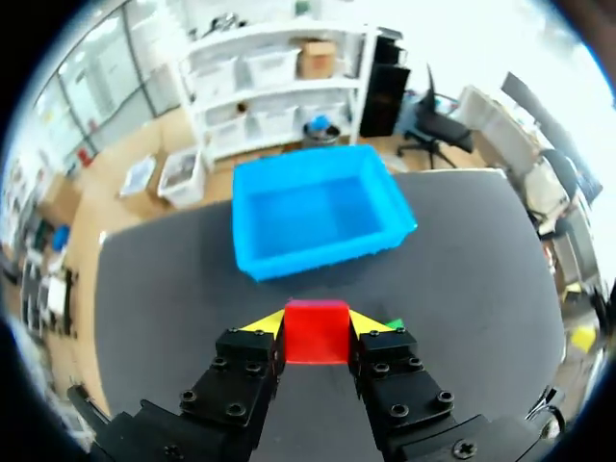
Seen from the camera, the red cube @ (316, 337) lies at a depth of 9.3 centimetres.
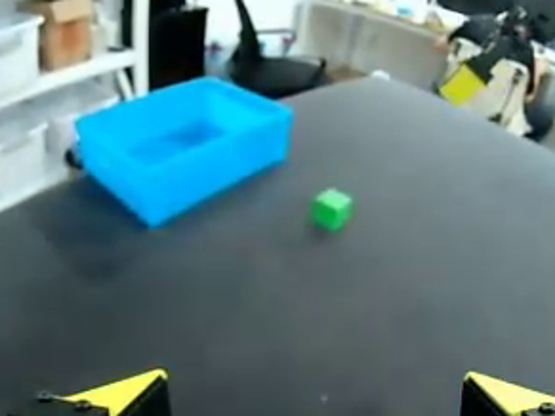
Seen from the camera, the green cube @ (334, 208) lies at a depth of 42.1 centimetres.
